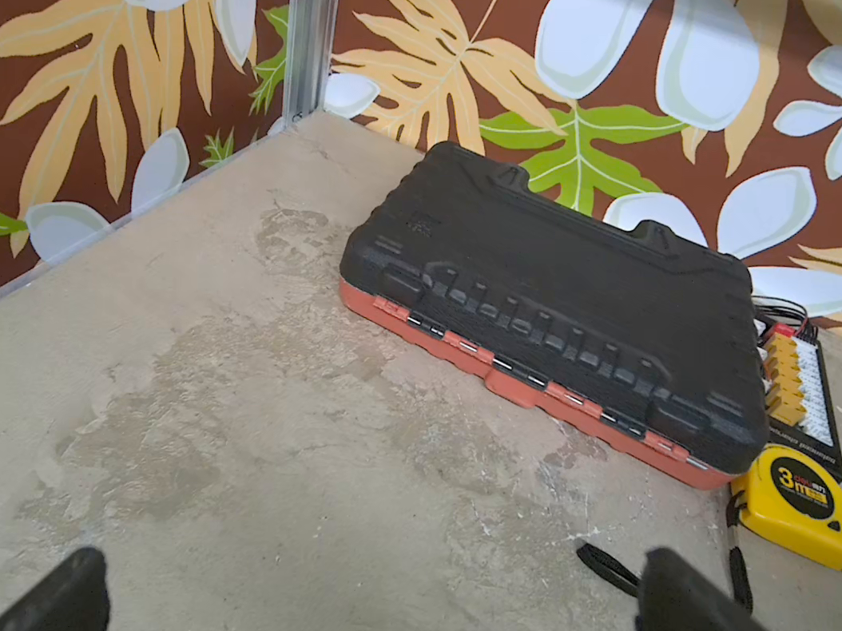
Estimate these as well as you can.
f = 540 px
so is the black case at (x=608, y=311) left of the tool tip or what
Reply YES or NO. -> NO
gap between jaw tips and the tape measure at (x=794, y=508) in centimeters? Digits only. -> 31.9
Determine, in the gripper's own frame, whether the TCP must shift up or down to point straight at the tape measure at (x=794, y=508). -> down
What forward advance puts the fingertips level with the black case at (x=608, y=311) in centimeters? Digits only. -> 23.2
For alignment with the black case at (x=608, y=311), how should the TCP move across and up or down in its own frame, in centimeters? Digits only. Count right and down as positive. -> 15.3, 8.3
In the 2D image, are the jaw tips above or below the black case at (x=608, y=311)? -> below
